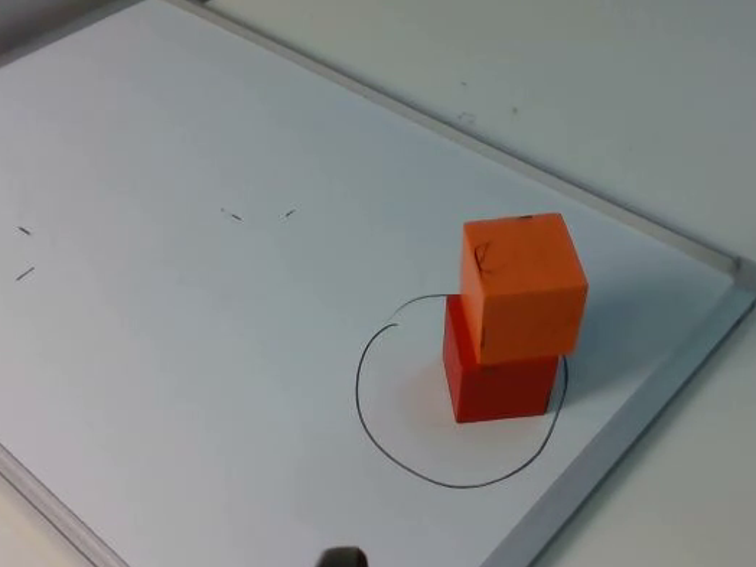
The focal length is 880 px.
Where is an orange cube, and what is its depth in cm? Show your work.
Pixel: (522, 276)
Endpoints: (514, 217), (533, 356)
Apparent size = sqrt((533 - 514)^2 + (356 - 217)^2) = 140 px
Physical size ≈ 7.0 cm
Distance = focal length * physical size / apparent size = 880 * 7.0 / 140 = 44.0 cm
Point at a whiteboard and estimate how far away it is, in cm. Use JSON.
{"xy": [189, 218], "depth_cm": 59.4}
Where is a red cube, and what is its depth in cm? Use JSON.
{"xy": [507, 390], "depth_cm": 46.6}
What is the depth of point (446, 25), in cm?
77.2
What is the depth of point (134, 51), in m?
0.732
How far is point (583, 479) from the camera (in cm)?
46.0
